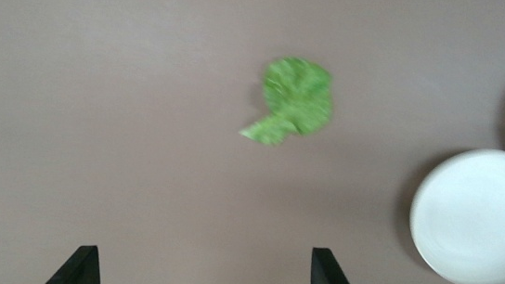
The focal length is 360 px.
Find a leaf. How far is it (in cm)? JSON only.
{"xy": [297, 96], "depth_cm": 58.7}
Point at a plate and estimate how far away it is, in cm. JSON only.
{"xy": [467, 204], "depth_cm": 59.7}
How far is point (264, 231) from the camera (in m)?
0.637
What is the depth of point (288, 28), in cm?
58.5
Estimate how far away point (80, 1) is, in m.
0.601
